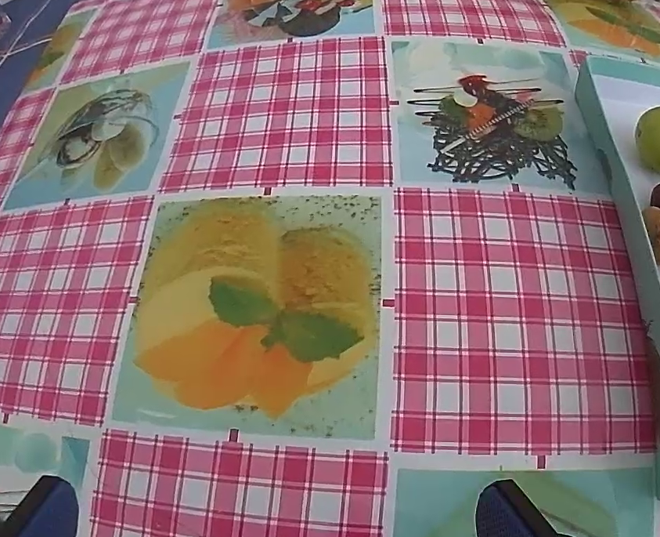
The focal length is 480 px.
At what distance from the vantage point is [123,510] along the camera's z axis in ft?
0.546

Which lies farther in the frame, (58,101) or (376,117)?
(58,101)

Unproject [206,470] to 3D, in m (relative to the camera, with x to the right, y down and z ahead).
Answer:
(-0.048, 0.079, 0.173)

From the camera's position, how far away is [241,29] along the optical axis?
12.12 inches

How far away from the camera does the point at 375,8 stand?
305 millimetres

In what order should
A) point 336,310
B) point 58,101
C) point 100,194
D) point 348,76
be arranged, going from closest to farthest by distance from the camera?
point 336,310
point 100,194
point 348,76
point 58,101

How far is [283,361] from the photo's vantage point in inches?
7.60

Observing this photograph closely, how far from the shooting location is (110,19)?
35.2 centimetres

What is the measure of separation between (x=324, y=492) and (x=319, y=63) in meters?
0.242

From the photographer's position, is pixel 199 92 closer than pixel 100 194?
No

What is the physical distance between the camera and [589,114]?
0.760ft

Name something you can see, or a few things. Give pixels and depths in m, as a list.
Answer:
- checked tablecloth (281, 117): 0.263 m
- fruit tray (606, 132): 0.208 m

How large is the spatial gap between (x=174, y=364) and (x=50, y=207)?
140 millimetres

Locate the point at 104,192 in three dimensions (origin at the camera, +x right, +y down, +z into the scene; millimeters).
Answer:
(-126, -47, 251)

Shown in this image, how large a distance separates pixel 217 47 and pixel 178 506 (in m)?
0.284

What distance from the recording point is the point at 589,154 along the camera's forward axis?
0.234 m

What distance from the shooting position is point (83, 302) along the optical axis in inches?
8.55

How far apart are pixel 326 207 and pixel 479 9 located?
20.3cm
